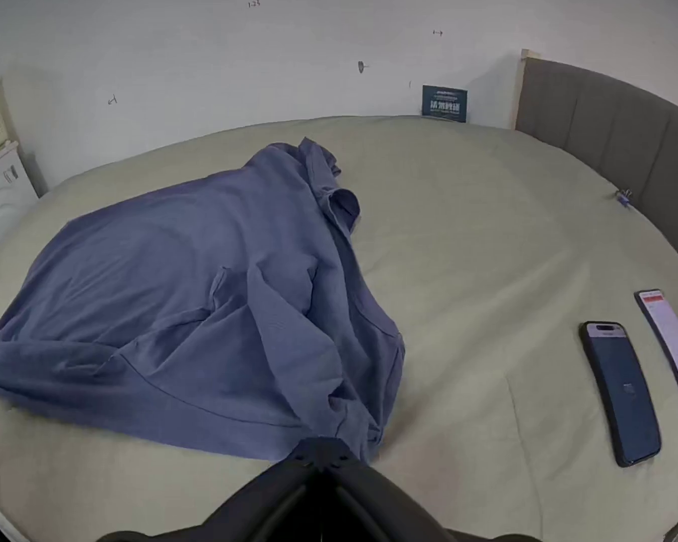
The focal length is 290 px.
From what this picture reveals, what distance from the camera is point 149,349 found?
0.20m

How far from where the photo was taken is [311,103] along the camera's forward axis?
0.94 metres

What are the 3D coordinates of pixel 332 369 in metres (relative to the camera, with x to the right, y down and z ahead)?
(-0.004, 0.061, 0.170)

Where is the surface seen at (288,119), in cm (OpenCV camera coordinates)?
(-18.0, -56.9, 97.0)

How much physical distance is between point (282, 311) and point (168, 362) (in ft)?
0.33

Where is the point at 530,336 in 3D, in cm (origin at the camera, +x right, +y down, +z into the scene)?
(17.6, 5.4, 22.0)

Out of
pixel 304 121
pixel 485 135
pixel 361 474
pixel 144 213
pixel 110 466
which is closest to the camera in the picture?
pixel 361 474

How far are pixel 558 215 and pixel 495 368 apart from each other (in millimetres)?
329

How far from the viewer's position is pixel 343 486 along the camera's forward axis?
6.5cm

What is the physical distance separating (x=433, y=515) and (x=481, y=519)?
0.04 meters

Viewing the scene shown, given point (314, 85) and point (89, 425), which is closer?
point (89, 425)

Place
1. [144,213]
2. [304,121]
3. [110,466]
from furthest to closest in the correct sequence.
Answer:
[304,121] → [144,213] → [110,466]

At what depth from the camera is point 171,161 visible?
2.217ft

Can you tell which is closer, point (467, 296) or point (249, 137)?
point (467, 296)

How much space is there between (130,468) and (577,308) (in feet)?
1.47

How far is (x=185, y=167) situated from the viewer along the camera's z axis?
1.974ft

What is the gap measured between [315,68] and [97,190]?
2.635ft

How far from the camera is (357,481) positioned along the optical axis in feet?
0.21

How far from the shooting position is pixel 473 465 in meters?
0.15

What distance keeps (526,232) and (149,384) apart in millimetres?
456

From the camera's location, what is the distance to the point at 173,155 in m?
0.74

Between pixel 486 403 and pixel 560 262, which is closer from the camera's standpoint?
pixel 486 403

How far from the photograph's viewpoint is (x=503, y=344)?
0.22 meters
